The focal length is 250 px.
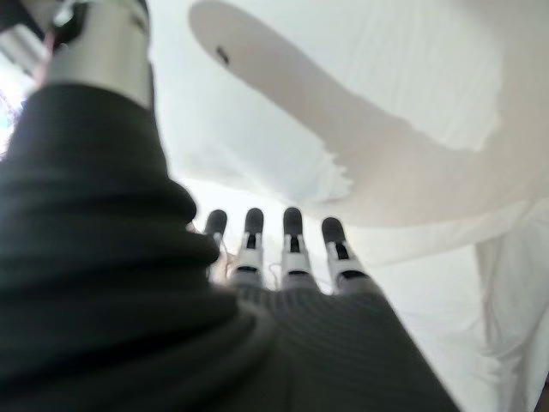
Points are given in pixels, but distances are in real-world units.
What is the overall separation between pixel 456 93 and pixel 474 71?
1.9 cm

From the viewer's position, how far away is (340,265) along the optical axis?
0.12 meters

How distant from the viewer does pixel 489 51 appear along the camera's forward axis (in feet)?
0.65

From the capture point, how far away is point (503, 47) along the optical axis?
0.19 m

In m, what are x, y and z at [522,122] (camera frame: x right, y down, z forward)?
(0.235, -0.074, 0.215)

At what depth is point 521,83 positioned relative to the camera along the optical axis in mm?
199

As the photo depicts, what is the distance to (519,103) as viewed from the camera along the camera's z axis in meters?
0.21

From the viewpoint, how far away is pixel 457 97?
225mm

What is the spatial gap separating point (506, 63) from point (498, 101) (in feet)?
0.10

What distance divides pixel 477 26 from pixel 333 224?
0.653 ft

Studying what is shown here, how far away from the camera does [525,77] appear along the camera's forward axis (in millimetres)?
196

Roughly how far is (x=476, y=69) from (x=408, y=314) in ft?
1.42

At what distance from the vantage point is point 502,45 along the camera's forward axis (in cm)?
19.1

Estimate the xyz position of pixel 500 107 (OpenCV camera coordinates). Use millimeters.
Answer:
(215, -86, 216)

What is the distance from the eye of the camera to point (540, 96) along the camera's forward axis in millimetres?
198

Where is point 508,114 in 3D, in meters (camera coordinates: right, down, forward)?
(0.222, -0.081, 0.216)
